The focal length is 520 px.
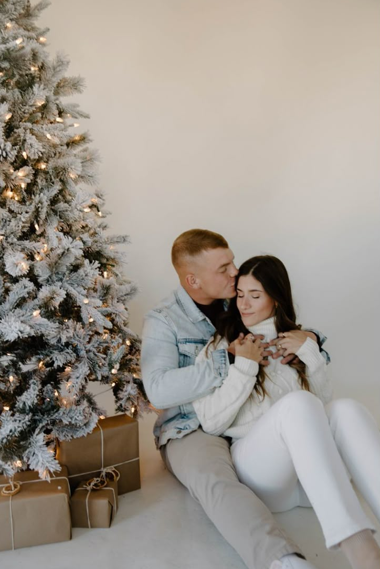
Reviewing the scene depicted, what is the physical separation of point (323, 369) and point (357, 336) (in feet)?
4.53

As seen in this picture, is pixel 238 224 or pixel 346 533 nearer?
pixel 346 533

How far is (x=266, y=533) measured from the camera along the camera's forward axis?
4.08ft

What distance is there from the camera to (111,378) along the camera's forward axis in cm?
174

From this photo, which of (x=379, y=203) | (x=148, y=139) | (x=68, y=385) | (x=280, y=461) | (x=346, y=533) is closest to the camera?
(x=346, y=533)

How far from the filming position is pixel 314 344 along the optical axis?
5.42 feet

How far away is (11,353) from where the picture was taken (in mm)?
1593

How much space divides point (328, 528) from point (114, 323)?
3.07 ft

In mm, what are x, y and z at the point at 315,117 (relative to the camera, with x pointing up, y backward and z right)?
(904, -2794, 680)

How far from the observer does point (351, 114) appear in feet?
9.46

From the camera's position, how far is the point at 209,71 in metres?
2.61

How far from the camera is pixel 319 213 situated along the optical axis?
2.78 meters

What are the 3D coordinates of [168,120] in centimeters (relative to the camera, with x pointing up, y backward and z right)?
(80, -254, -11)

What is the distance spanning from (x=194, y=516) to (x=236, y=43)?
2215mm

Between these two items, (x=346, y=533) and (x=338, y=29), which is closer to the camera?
(x=346, y=533)

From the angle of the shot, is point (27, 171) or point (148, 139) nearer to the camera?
point (27, 171)

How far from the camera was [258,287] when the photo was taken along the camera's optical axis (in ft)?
5.50

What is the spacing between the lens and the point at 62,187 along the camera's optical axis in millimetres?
1669

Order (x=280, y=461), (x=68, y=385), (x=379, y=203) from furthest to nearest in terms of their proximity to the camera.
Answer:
(x=379, y=203), (x=68, y=385), (x=280, y=461)

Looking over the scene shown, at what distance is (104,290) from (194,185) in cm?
105

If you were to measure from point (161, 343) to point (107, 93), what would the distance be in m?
1.32

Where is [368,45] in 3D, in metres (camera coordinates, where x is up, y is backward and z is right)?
(1.34, -2.91, 1.00)

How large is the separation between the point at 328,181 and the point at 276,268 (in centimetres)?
133
